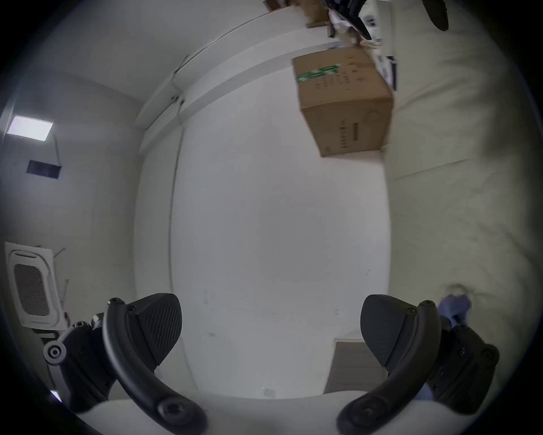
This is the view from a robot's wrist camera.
> Quick one: pixel (143,190) nearer the lens than pixel (371,229)? Answer yes or no.
no
> pixel (320,82) further than 1 meter from cam
Answer yes or no.
no
> So is pixel (325,287) further from the camera than 3 meters, would you say? Answer yes or no.
no
> Please tell me the depth of pixel (318,341) as seen from the camera. Roughly is fine. Reply in plain English.
From the viewpoint of this photo, pixel (318,341) is 1.13 meters away.
> Could you tell me how far apart pixel (320,82) and pixel (143,190) really are? Roughly is fine. Reply in plain English.
The estimated distance from pixel (143,190) to pixel (320,82) is 3.79 meters.
> How far from pixel (211,138) is pixel (325,287)? Roughly is fine. Reply in plain English.
Measured point to point, pixel (325,287) and pixel (211,138) are 2.13 meters apart.
